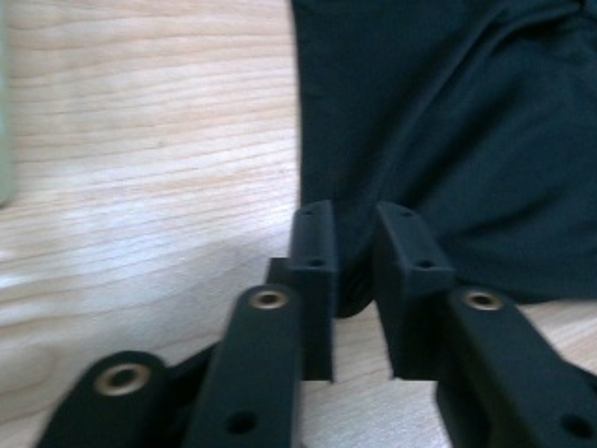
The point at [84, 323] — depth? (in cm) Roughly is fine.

10 centimeters

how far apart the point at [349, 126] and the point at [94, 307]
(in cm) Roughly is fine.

12 centimeters

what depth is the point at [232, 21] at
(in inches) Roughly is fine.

7 inches

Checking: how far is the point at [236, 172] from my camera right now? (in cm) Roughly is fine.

14 centimeters

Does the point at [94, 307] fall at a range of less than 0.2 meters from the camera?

yes

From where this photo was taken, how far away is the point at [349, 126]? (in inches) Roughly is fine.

7 inches

